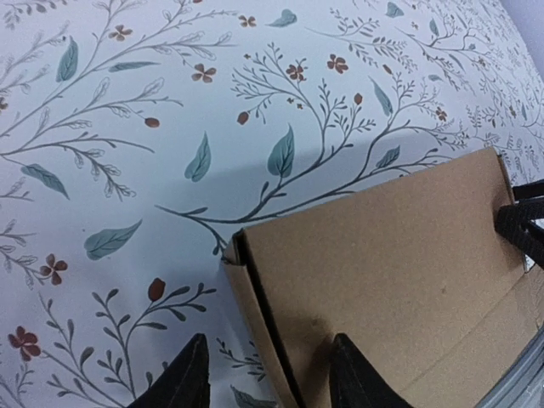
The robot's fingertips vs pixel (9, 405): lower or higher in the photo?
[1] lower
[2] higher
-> 2
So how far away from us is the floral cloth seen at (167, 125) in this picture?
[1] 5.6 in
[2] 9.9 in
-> 1
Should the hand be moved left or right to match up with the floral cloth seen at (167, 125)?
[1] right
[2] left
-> 2
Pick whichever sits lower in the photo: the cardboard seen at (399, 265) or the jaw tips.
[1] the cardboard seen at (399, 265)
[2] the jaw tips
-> 2
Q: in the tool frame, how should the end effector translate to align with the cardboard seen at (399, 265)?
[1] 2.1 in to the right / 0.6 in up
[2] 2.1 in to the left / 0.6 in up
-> 1
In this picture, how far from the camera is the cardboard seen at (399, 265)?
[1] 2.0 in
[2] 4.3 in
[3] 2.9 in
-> 2
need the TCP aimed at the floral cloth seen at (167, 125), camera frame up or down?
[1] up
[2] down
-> 1
